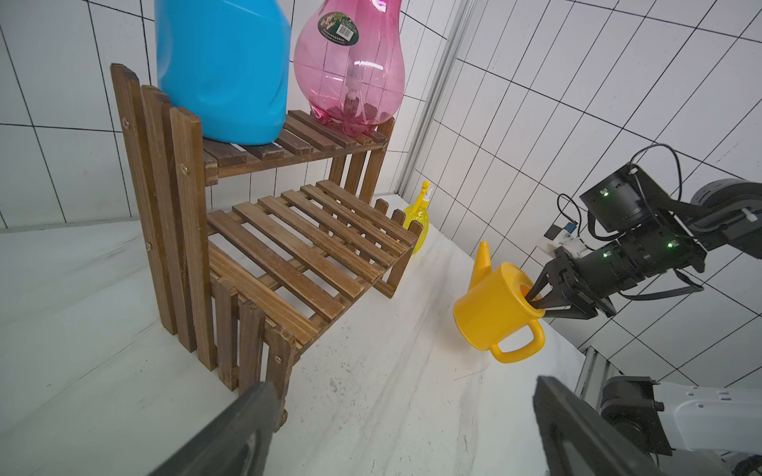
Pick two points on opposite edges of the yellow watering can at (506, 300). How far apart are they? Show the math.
Real size ≈ 13.5 cm
Edges: (471, 344), (526, 276)
Apparent size = √((526 - 471)² + (344 - 276)²) = 87 px
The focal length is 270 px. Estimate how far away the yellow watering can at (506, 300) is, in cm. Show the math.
Distance = focal length · real size / apparent size = 270 · 13.5 / 87 = 41.9 cm
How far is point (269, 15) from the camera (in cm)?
20.0
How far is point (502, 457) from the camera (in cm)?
38.3
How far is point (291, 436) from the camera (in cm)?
30.9
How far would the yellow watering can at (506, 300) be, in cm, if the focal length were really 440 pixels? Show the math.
Distance = focal length · real size / apparent size = 440 · 13.5 / 87 = 68.3 cm
